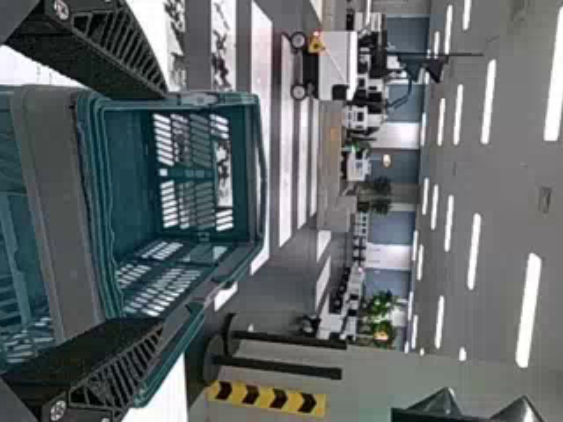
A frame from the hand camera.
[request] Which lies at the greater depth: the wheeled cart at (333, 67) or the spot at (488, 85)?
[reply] spot at (488, 85)
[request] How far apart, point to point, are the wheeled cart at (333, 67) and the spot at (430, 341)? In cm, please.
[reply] 763.1
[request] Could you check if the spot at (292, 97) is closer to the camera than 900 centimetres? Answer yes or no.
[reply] Yes
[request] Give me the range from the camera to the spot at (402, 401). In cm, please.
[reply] 241.8
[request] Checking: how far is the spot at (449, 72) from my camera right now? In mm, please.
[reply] 9100
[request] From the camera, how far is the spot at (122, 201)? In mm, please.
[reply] 475
